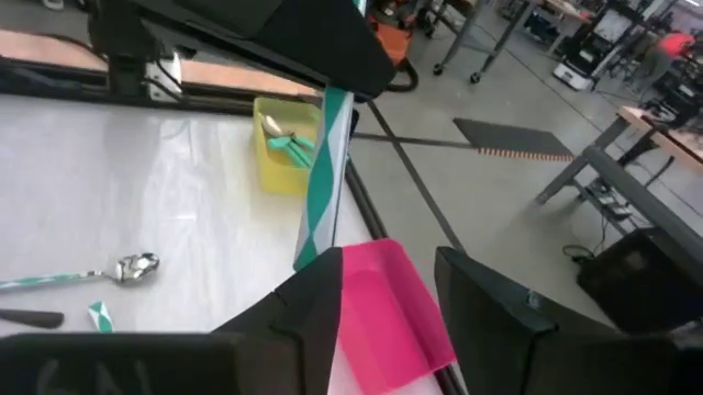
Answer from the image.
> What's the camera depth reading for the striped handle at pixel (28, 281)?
I'd say 0.368 m.
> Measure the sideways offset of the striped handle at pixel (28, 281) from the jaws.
It's 0.351 m to the left.
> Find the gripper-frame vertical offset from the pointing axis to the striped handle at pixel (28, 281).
Target offset 0.154 m down.
